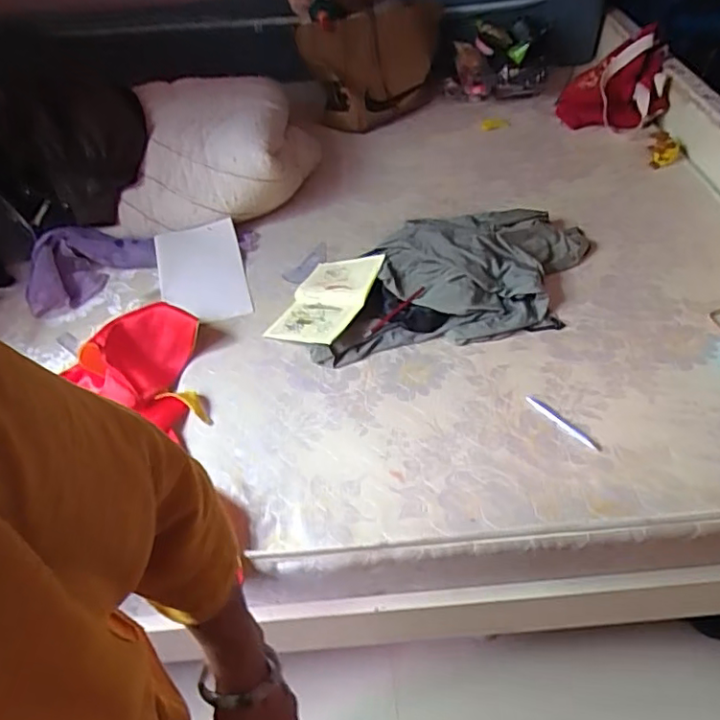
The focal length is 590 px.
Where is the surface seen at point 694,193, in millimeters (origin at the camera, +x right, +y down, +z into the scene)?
(717, -357, 1290)

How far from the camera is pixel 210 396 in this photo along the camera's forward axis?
104.5 cm

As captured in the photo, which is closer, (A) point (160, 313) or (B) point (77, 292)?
(A) point (160, 313)

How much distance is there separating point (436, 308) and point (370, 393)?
21.7 cm

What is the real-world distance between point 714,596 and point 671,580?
79 millimetres

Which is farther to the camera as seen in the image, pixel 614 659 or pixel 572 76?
pixel 572 76

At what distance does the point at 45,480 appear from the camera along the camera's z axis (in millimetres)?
253

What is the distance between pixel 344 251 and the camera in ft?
4.03

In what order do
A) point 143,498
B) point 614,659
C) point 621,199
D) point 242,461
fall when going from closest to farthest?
point 143,498, point 242,461, point 614,659, point 621,199

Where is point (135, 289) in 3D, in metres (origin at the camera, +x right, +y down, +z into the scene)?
(-0.472, -0.149, 1.240)

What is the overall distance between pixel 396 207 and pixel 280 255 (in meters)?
0.28

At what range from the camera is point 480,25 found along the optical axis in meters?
1.52

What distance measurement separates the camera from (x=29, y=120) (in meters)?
1.21

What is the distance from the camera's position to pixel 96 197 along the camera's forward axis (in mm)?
1247

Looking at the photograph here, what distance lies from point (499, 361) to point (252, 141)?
67.3 cm

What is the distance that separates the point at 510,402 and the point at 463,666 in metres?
0.57

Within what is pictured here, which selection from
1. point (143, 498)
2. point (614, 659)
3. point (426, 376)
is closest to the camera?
point (143, 498)

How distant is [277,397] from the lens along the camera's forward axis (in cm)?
104.9

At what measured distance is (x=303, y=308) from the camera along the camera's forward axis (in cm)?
117.1

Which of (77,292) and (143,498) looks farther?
(77,292)

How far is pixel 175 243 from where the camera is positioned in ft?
4.11

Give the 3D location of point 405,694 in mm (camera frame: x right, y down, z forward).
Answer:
(89, 662, 1169)

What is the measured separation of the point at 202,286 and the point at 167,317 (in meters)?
0.16
